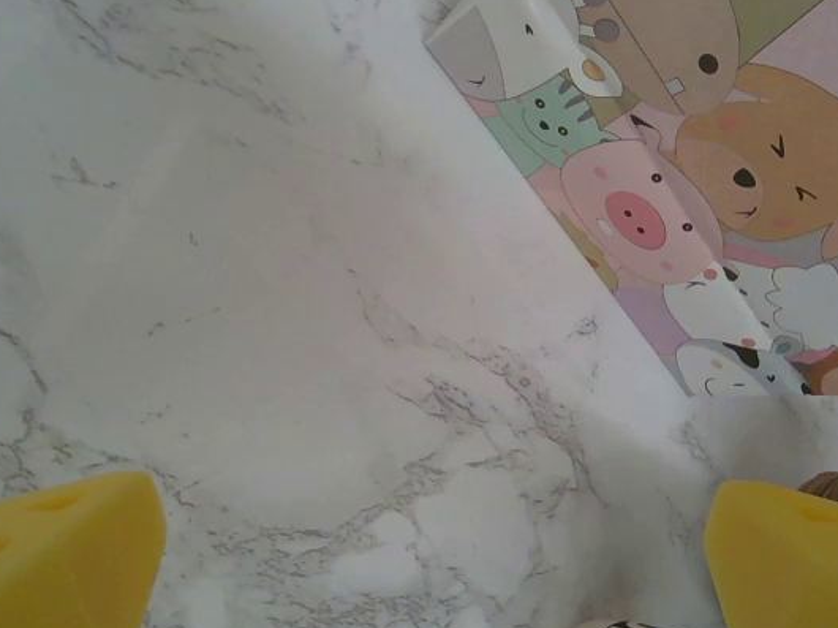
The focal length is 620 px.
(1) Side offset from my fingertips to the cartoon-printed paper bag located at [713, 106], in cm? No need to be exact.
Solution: right by 8 cm
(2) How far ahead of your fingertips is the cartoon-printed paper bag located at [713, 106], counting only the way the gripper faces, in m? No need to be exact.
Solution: approximately 0.12 m
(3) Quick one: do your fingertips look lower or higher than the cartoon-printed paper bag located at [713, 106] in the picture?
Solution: lower
